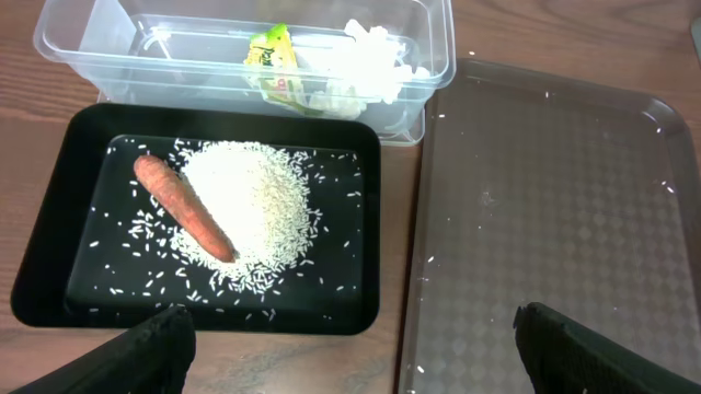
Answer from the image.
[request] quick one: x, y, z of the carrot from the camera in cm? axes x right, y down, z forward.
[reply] (-17.2, -1.8, 31.0)
